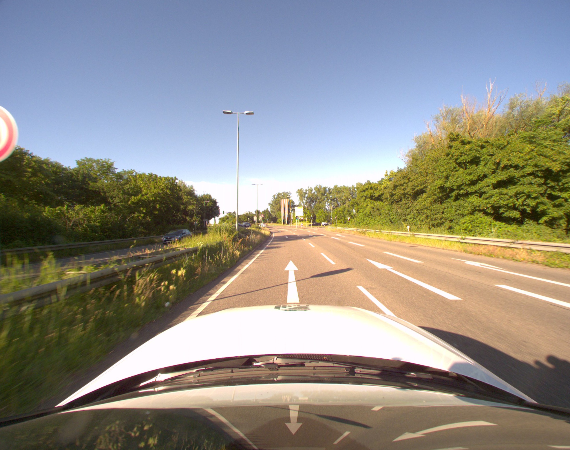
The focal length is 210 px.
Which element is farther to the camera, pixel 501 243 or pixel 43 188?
pixel 43 188

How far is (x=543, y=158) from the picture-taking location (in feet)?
39.4

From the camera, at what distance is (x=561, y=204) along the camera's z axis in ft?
41.7

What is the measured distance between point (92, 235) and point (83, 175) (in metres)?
38.3

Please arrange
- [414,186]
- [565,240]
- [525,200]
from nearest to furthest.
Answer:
[565,240] → [525,200] → [414,186]

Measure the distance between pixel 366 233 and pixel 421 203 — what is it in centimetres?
571

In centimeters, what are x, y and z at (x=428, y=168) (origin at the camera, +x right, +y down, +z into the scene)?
(1421, -558, 2171)

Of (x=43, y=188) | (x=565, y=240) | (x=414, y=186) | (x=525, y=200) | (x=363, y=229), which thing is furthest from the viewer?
(x=43, y=188)

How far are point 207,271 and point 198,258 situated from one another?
51.4 inches

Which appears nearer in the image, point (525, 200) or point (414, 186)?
point (525, 200)

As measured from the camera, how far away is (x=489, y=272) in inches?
245

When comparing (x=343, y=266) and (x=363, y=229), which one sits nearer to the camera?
(x=343, y=266)

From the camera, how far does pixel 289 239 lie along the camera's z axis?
21108mm

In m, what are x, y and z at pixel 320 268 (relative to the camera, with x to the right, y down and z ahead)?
(1.06, 1.48, 7.22)

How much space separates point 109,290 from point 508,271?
10162 mm

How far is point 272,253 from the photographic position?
11.0 metres

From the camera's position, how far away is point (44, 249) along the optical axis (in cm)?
1229

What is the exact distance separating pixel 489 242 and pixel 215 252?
12145 millimetres

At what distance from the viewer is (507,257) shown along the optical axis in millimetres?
8389

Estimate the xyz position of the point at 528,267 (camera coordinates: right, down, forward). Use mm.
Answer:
(7694, 1396, 6860)

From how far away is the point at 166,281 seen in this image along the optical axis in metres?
4.45

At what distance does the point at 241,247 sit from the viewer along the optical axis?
469 inches

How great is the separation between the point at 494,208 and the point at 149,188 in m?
35.3
